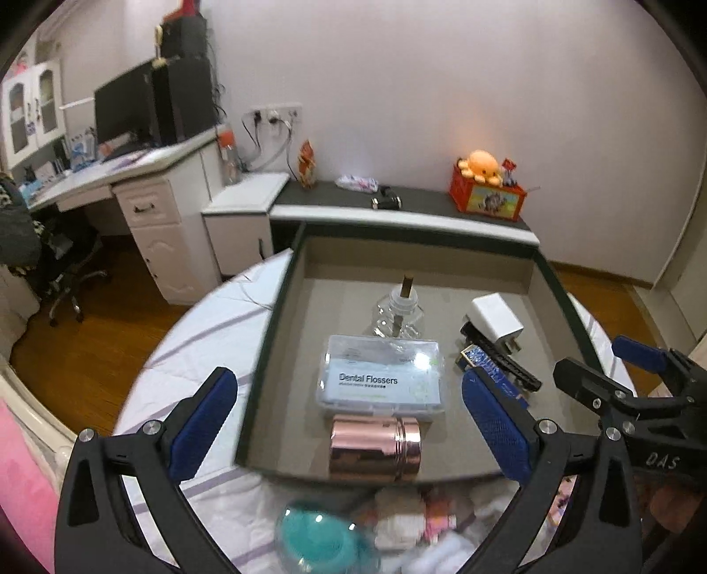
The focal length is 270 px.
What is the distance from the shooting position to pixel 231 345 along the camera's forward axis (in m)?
0.227

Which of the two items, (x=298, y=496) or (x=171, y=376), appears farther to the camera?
(x=171, y=376)

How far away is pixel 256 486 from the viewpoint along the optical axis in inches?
5.65

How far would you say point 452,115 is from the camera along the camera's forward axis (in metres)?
0.990

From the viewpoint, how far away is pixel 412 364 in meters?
0.186

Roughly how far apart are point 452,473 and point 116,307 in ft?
5.495

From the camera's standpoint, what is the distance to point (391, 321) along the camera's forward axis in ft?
0.726

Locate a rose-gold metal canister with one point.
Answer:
[374,447]

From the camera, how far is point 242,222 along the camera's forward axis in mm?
1016

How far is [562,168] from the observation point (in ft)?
3.428

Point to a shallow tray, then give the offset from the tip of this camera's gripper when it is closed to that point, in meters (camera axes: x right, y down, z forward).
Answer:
[283,318], offset (-0.050, -0.013, 0.082)

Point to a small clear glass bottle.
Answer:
(400, 313)

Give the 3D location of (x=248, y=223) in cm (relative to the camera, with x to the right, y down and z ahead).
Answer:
(-39.4, -26.9, 101.8)

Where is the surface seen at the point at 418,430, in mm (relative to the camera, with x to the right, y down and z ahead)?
(42, 82, 141)

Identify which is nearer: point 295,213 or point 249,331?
point 249,331

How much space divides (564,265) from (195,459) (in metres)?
2.158

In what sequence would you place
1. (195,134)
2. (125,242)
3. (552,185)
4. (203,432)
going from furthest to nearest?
(125,242)
(552,185)
(195,134)
(203,432)

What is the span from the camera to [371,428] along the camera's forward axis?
0.143 metres

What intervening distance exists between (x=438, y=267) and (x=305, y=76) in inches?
44.52

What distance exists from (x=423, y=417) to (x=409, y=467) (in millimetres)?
65
